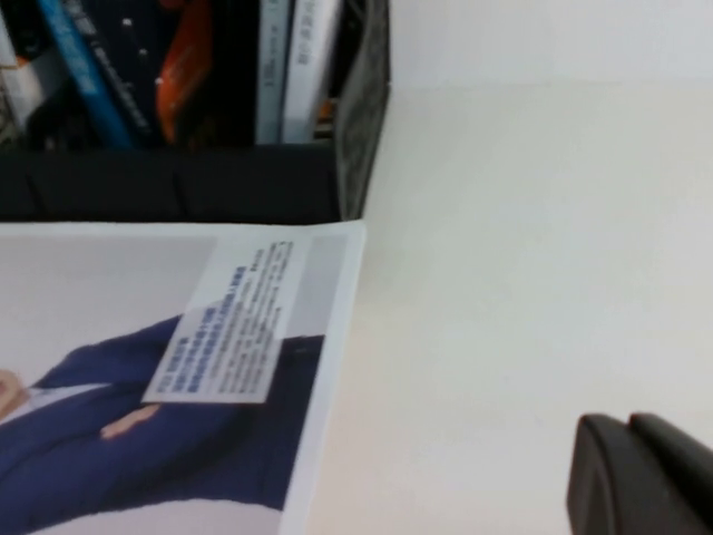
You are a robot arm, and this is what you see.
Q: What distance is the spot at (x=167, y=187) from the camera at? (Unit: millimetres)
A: roughly 348 mm
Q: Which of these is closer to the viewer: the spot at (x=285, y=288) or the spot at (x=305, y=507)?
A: the spot at (x=305, y=507)
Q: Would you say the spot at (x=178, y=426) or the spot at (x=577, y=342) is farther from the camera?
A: the spot at (x=577, y=342)
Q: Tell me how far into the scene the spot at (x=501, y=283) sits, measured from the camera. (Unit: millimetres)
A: roughly 370 mm
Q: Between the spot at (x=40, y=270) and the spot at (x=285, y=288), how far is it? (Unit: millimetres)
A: roughly 132 mm
